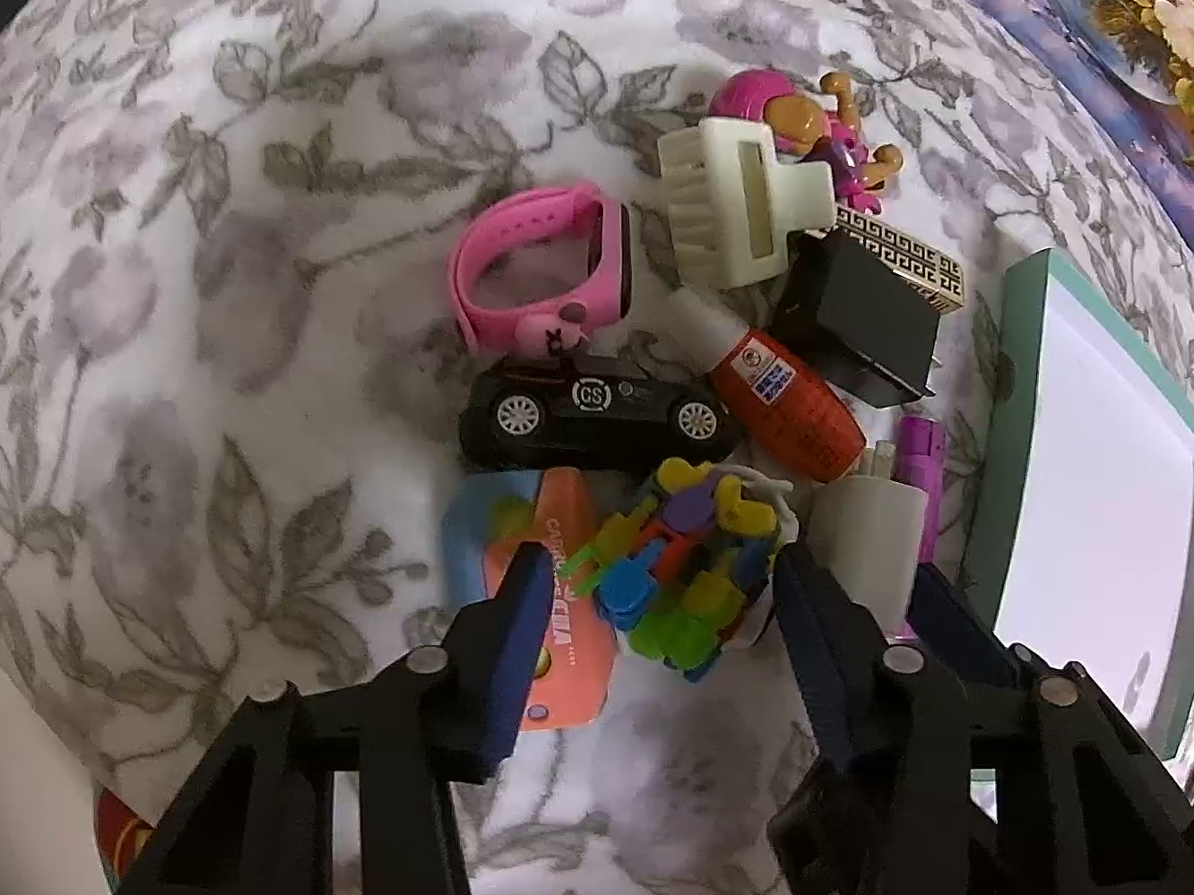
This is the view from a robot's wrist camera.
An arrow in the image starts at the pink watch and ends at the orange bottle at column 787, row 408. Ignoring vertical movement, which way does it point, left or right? right
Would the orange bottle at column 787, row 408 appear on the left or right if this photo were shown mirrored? left
